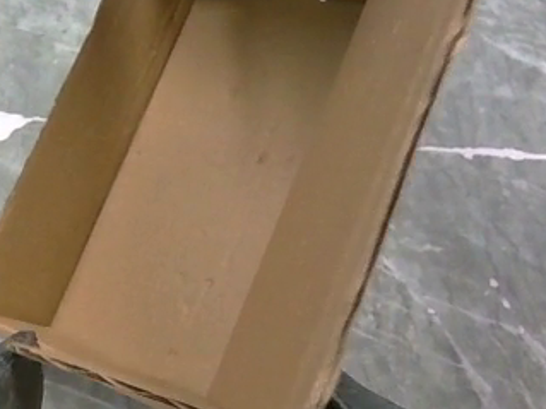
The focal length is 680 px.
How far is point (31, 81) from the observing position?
12.40 inches

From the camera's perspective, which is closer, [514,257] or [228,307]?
[228,307]

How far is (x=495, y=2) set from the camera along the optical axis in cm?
40.2

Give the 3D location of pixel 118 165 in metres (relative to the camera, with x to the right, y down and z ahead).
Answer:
(-0.062, -0.016, 0.269)

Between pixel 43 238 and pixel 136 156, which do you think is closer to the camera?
pixel 43 238

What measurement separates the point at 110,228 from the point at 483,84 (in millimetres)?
218

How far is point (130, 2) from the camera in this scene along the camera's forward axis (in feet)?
0.861

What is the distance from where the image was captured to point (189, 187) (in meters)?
0.261

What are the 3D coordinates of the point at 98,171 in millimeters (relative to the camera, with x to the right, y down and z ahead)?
(-68, -13, 259)

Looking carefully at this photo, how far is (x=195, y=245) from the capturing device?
25.0 cm

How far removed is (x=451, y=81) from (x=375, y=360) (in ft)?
0.520

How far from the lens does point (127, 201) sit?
0.263 m

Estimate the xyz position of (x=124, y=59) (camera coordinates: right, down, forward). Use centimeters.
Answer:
(-5.9, -5.7, 26.4)

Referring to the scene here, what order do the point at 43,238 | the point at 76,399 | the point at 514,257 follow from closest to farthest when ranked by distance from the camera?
the point at 43,238
the point at 76,399
the point at 514,257

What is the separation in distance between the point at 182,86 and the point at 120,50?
0.031 metres

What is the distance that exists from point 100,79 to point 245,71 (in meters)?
0.059

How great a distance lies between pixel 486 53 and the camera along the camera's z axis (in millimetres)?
384

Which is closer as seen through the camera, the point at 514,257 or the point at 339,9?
the point at 339,9

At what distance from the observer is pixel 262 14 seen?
0.286m

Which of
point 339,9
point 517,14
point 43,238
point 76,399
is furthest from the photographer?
point 517,14

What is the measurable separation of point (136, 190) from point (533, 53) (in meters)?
0.242

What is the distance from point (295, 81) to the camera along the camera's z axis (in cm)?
27.0

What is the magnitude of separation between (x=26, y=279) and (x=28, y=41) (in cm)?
14.4
